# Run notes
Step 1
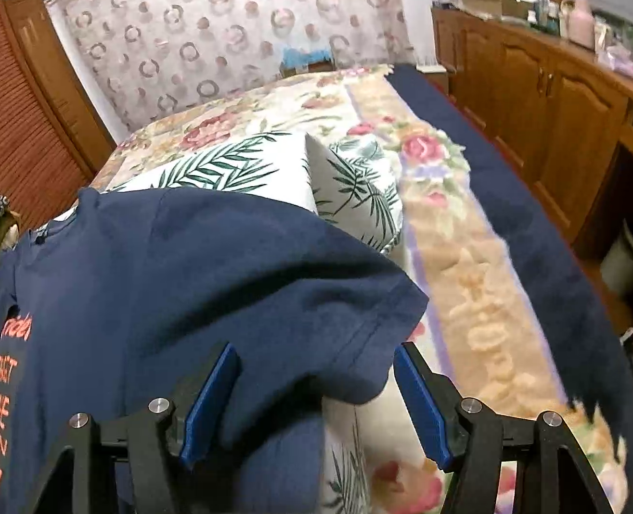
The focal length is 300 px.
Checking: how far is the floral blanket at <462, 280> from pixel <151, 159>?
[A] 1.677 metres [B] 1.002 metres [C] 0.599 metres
[B] 1.002 metres
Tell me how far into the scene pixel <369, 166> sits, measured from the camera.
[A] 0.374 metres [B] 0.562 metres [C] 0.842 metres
[B] 0.562 metres
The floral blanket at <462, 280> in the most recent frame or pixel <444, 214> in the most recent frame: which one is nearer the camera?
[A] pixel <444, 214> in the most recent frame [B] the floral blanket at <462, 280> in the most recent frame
[B] the floral blanket at <462, 280> in the most recent frame
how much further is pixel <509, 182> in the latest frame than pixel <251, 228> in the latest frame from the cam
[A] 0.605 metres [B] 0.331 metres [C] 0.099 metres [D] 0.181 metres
[B] 0.331 metres
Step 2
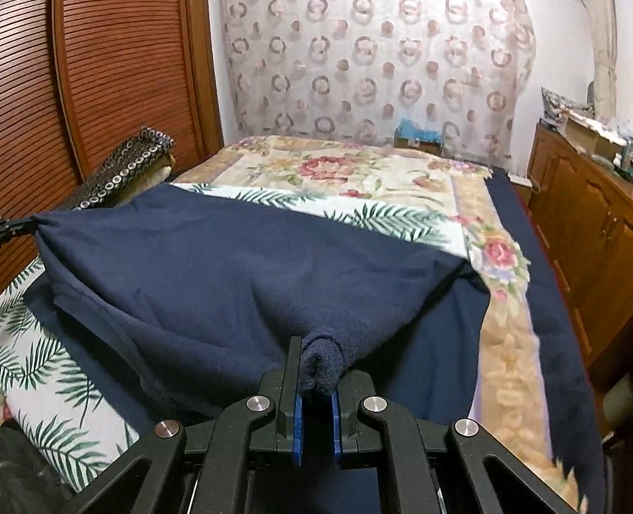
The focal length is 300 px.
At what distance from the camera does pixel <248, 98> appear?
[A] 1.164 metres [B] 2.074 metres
[B] 2.074 metres
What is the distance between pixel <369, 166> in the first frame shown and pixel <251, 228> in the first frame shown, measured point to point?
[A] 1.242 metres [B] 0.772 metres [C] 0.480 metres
[C] 0.480 metres
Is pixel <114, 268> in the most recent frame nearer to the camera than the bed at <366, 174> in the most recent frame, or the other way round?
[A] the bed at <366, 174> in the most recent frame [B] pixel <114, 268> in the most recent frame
[B] pixel <114, 268> in the most recent frame
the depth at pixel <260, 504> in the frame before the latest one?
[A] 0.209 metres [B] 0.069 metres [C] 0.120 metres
[B] 0.069 metres
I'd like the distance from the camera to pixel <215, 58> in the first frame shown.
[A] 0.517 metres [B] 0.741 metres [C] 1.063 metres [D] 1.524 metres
[D] 1.524 metres
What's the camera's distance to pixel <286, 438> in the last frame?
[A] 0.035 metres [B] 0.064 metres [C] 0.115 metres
[B] 0.064 metres
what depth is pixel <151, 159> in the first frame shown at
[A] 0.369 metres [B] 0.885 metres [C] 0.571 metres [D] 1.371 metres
[B] 0.885 metres
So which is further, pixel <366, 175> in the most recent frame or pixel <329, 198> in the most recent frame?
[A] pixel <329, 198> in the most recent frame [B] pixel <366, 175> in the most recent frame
[B] pixel <366, 175> in the most recent frame
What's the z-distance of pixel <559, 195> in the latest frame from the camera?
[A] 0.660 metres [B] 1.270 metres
[B] 1.270 metres
